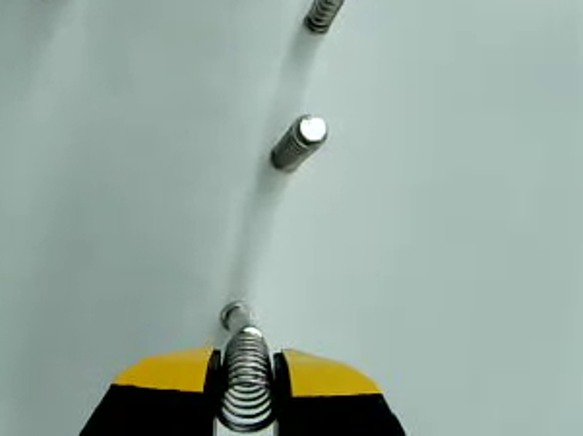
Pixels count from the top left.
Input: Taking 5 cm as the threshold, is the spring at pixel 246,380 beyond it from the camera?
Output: yes
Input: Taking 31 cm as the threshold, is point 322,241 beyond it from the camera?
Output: no
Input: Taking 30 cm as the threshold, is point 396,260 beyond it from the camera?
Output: no
